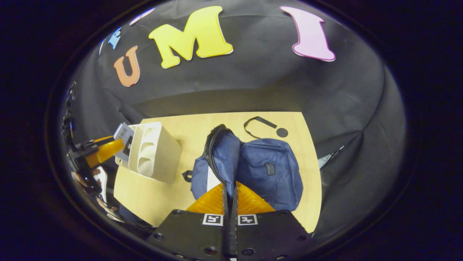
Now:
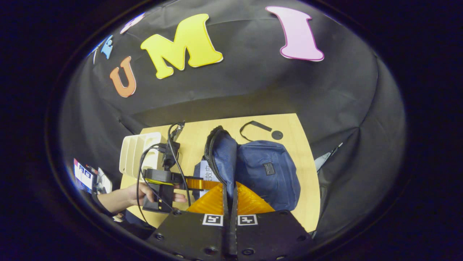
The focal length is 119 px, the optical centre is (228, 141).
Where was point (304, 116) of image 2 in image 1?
[309, 115]
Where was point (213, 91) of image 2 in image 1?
[220, 83]
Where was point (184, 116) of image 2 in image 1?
[187, 107]
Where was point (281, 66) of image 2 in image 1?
[291, 63]
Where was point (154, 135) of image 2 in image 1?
[154, 125]
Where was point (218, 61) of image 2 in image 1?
[227, 53]
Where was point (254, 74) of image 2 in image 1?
[263, 68]
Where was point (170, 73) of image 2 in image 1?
[177, 63]
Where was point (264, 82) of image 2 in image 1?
[273, 78]
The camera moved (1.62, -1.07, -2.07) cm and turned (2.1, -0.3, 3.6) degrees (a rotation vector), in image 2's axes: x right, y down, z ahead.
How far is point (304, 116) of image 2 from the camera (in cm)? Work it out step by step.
In image 1: (309, 115)
Lens distortion: too large to triangulate
Estimated depth ~ 55.7 cm
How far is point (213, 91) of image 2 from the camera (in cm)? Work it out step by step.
In image 1: (220, 83)
Lens distortion: too large to triangulate
Estimated depth ~ 52.0 cm
